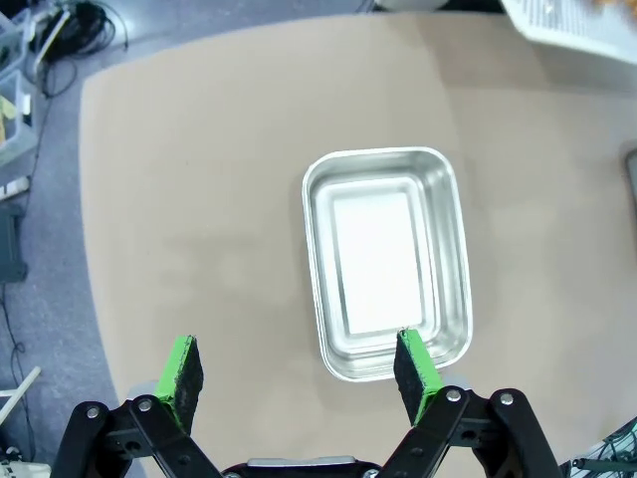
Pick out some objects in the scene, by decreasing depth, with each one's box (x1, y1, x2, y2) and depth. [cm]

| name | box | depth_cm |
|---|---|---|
| black cable | [32, 0, 129, 99] | 119.6 |
| black cable | [0, 284, 37, 462] | 119.0 |
| white power strip | [0, 176, 30, 201] | 115.7 |
| clear plastic bin | [0, 70, 38, 166] | 107.7 |
| silver metal tray | [303, 147, 473, 381] | 33.0 |

